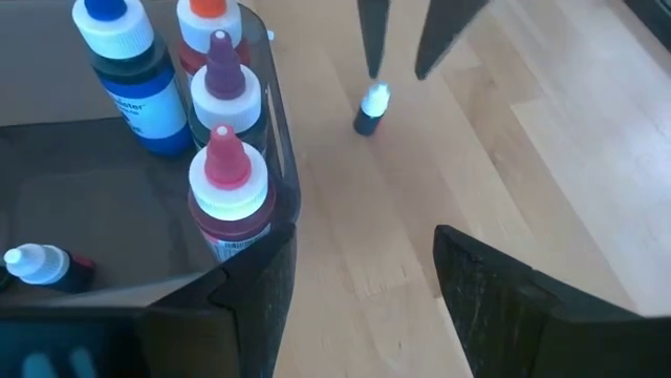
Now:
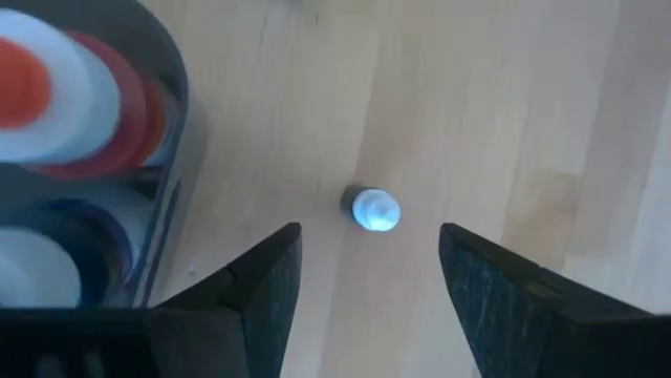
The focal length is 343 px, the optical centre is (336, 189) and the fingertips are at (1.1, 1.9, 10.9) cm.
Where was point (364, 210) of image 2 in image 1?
[367, 103]
